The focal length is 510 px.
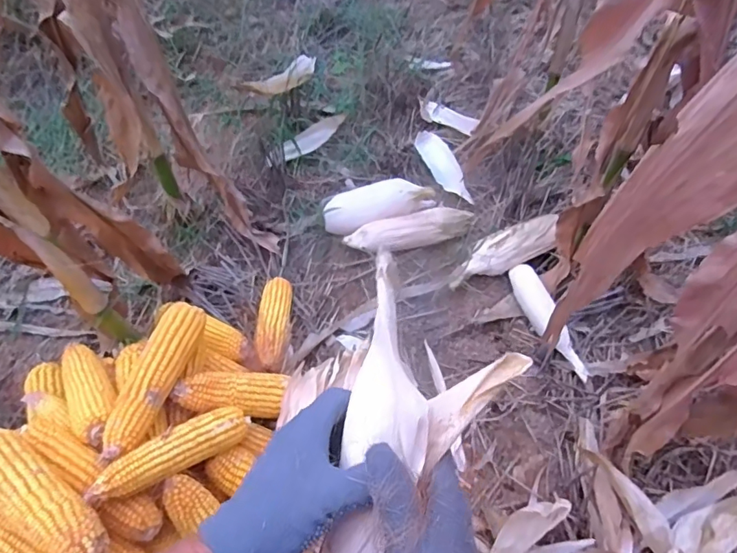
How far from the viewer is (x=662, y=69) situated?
0.646 m

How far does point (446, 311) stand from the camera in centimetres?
96.1

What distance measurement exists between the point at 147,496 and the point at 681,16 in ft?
2.776

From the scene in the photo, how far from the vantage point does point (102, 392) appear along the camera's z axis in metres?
0.673

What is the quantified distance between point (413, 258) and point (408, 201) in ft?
0.375

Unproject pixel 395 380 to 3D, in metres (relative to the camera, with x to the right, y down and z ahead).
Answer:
(0.017, 0.067, 0.329)

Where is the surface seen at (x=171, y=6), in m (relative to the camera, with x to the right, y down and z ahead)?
(-0.580, -0.795, 1.506)

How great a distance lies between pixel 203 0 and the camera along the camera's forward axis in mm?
1563

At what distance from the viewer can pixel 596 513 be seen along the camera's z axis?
2.338 ft

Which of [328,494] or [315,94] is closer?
[328,494]

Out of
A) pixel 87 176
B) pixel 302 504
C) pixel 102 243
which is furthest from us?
pixel 87 176

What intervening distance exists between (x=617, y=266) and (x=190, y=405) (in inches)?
21.78

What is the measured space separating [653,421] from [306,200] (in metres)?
0.764

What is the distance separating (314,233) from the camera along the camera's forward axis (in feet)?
3.537

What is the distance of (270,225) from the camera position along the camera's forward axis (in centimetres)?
103.0

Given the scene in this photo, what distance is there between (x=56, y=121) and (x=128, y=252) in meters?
0.579

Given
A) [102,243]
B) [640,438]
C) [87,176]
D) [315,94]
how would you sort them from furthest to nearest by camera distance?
[315,94] → [87,176] → [102,243] → [640,438]

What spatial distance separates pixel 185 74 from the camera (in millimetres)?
1392

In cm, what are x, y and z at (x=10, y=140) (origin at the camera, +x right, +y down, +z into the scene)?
(-38.5, -14.7, 55.0)

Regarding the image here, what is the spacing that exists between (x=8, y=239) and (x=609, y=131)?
2.642 ft

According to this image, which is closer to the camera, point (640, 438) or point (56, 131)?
point (640, 438)

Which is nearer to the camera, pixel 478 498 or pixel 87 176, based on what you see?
pixel 478 498

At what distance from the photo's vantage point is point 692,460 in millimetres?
796
